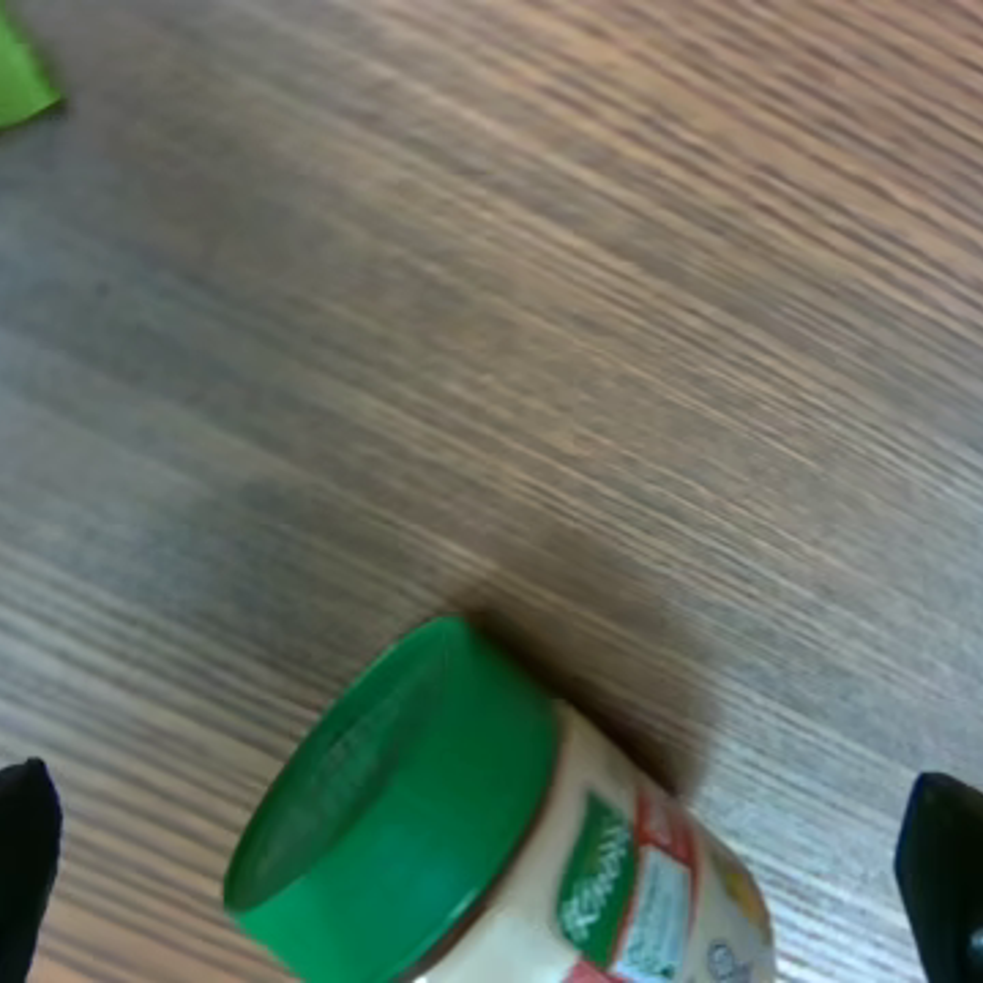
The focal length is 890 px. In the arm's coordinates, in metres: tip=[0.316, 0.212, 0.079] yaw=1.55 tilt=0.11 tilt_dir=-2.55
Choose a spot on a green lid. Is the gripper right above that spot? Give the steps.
Green lid: pixel (397, 809)
Spot straight below the gripper: (507, 517)
Offset right in the image ≈ -0.013 m
Offset up in the image ≈ -0.018 m
Image right, in the arm's axes = (cos(yaw), sin(yaw)) = (cos(1.55), sin(1.55)) = (0.021, 1.000)
Image up, in the arm's axes = (-sin(yaw), cos(yaw)) = (-1.000, 0.021)
Move = offset right * image right + offset up * image up = -0.013 * (0.021, 1.000) + (-0.018) * (-1.000, 0.021) = (0.018, -0.013) m
Goal = tip + move = (0.316, 0.212) + (0.018, -0.013) = (0.334, 0.199) m
Length of the move = sqrt(0.018^2 + (-0.013)^2) = 0.022 m
Lined up (within 0.02 m)? 0.022 >= 0.02, so no
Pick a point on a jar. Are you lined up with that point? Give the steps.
Jar: pixel (471, 850)
Spot straight below the gripper: (507, 517)
Offset right in the image ≈ -0.003 m
Offset up in the image ≈ -0.022 m
Image right, in the arm's axes = (cos(yaw), sin(yaw)) = (cos(1.55), sin(1.55)) = (0.021, 1.000)
Image up, in the arm's axes = (-sin(yaw), cos(yaw)) = (-1.000, 0.021)
Move = offset right * image right + offset up * image up = -0.003 * (0.021, 1.000) + (-0.022) * (-1.000, 0.021) = (0.022, -0.003) m
Goal = tip + move = (0.316, 0.212) + (0.022, -0.003) = (0.338, 0.209) m
Length of the move = sqrt(0.022^2 + (-0.003)^2) = 0.022 m
Lined up (within 0.02 m)? 0.022 >= 0.02, so no
